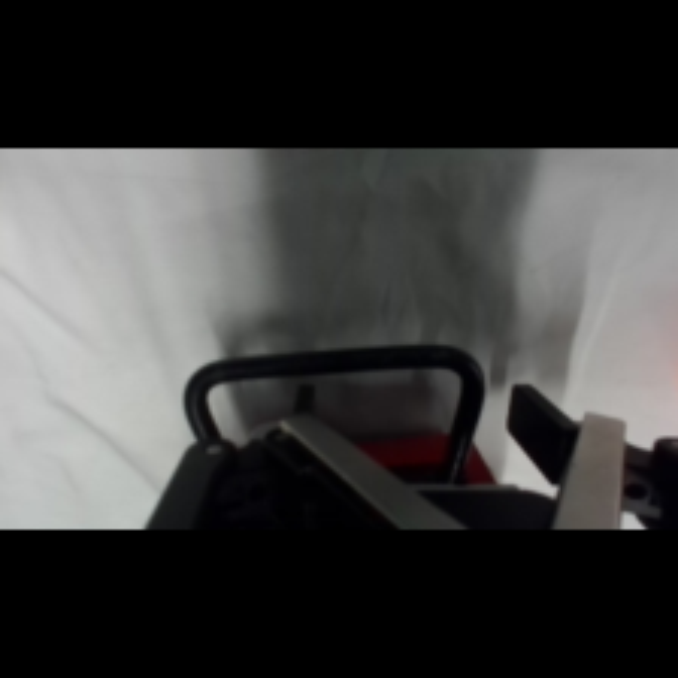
How far is the point at (570, 258) from where the picture was taken?
(A) 61.0 centimeters (B) 15.2 centimeters (C) 38.4 centimeters (D) 24.2 centimeters

(B)

how far away is the point at (86, 455) from the camera in this shot
(A) 117.2 centimeters (B) 34.4 centimeters (C) 18.6 centimeters (D) 63.5 centimeters

(C)

what is distance of the point at (609, 370) to the camera
(A) 24.6 centimeters (B) 17.5 centimeters

(B)

how far is the point at (609, 370) from the point at (631, 234) in real life
(A) 6.4 centimeters (B) 3.1 centimeters

(A)

What distance is there between the point at (86, 455) and the point at (570, 258)?
(A) 24.6 centimeters (B) 47.5 centimeters

(A)

